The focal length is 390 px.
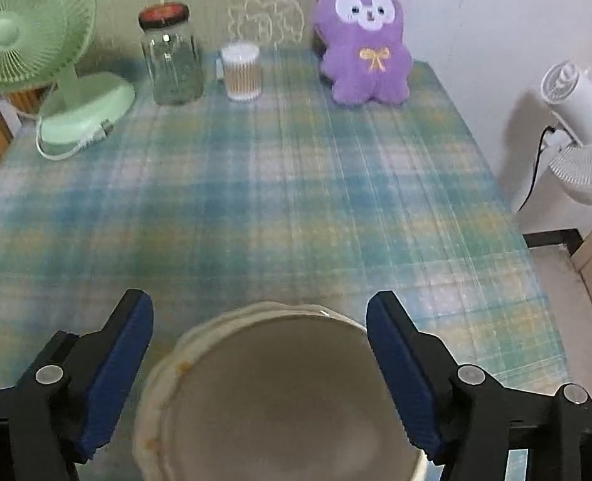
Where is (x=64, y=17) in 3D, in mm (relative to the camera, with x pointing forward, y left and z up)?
(317, 252, 241)

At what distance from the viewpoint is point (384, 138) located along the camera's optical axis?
1.621 feet

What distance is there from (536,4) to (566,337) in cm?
107.2

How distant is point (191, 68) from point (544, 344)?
1.836ft

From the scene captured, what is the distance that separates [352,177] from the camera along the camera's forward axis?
0.452m

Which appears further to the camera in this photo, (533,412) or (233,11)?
(233,11)

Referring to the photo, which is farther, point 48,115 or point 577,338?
point 577,338

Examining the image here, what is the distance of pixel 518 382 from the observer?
309 millimetres

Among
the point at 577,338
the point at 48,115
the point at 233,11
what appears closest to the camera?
the point at 48,115

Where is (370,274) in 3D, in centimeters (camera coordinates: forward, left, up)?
(37.8, -7.3, -3.5)

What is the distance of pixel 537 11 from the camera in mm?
540

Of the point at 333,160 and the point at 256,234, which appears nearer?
the point at 256,234

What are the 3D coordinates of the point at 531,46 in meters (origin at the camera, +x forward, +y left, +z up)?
(0.606, -0.492, 0.372)

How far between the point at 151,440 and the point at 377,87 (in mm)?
503

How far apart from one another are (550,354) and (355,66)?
0.435m

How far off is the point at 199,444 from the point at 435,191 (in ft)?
1.245

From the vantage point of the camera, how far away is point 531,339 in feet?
1.096

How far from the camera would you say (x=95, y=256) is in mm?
377

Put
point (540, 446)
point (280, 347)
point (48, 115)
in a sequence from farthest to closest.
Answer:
1. point (48, 115)
2. point (280, 347)
3. point (540, 446)

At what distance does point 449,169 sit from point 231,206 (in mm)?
279

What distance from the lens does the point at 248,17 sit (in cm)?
55.4

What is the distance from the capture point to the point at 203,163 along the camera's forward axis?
460 mm

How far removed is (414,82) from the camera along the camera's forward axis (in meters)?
0.582
